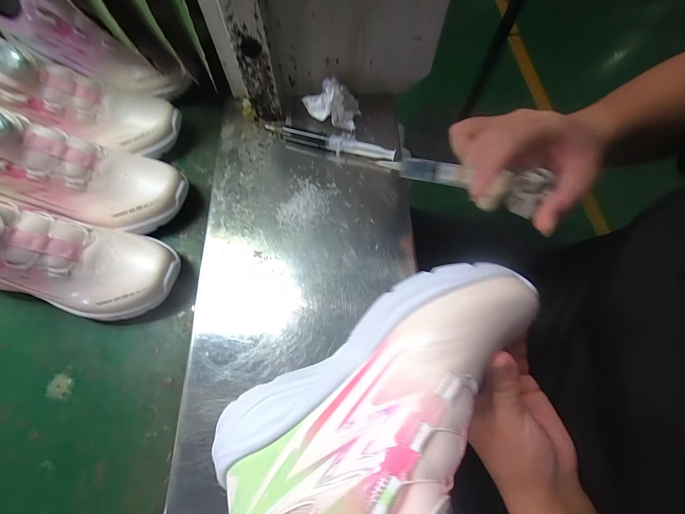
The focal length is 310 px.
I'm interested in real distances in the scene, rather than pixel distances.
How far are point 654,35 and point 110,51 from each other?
1599 millimetres

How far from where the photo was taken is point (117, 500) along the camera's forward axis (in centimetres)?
27.7

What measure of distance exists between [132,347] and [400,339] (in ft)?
0.973

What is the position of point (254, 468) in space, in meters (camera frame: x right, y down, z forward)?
(-0.054, 0.131, 0.189)

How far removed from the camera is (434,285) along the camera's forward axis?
0.209 m

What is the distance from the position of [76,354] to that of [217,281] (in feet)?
0.538

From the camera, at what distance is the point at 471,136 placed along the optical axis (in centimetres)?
25.0

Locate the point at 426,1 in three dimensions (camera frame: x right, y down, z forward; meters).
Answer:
(0.087, -0.264, 0.317)

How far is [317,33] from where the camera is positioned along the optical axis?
1.128 ft

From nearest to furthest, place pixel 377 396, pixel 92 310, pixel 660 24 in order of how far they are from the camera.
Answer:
pixel 377 396
pixel 92 310
pixel 660 24

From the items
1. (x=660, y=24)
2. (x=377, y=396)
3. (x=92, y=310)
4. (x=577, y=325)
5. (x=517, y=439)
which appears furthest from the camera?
(x=660, y=24)

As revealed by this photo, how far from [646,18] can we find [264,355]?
1532 millimetres

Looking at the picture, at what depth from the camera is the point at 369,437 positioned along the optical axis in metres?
0.172

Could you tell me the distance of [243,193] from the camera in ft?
1.205

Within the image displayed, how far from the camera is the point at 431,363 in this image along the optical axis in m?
0.183

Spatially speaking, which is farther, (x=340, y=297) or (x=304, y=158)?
(x=304, y=158)

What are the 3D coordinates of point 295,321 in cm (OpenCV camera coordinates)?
(-4.7, 6.6, 31.2)

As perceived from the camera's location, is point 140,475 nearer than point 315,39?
Yes

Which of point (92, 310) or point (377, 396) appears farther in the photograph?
point (92, 310)

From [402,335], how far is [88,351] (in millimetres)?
337

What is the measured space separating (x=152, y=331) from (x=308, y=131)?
0.296 meters

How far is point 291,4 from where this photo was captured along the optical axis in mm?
317

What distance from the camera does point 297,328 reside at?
1.013 feet
